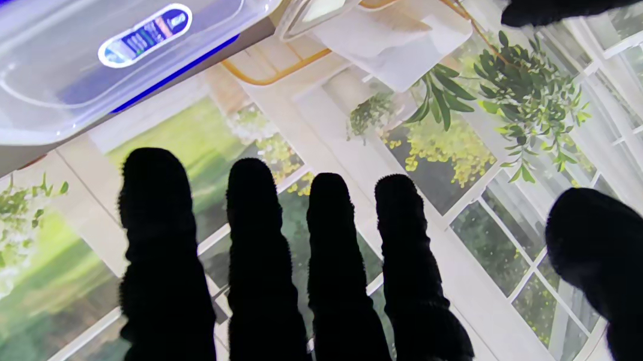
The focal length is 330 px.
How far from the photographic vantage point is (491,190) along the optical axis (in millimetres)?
624

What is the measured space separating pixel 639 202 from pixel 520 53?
17.84 inches

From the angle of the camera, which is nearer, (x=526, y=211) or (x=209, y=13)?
(x=209, y=13)

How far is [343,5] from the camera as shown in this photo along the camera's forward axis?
453 mm

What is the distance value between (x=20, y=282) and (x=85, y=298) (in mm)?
78

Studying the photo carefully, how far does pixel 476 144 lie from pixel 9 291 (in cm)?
76.5

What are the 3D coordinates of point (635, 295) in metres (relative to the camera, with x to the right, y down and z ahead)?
(0.060, 0.022, 0.061)

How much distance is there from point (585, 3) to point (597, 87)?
2.540 feet

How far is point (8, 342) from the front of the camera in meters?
0.409

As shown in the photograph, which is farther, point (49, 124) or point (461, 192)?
point (461, 192)

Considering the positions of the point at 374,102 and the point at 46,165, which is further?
the point at 374,102

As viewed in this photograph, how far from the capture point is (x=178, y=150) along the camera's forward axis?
49.5 centimetres

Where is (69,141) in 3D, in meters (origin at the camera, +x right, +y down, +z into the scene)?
(-0.343, -0.054, 0.449)

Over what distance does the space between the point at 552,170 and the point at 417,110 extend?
0.333 metres

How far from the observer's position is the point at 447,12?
28.32 inches

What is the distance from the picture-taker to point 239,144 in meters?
0.520

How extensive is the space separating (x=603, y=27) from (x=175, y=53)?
1132mm

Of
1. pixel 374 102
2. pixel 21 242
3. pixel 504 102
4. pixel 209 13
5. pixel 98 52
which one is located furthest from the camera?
pixel 504 102

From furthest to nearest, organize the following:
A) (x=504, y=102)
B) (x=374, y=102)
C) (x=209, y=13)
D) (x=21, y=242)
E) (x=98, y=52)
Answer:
(x=504, y=102) > (x=374, y=102) > (x=21, y=242) > (x=209, y=13) > (x=98, y=52)

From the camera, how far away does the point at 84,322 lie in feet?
1.415

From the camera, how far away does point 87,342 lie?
0.429 meters

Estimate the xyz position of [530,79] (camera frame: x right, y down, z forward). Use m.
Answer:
(0.476, -0.231, 0.737)

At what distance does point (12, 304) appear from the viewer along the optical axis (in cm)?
41.5
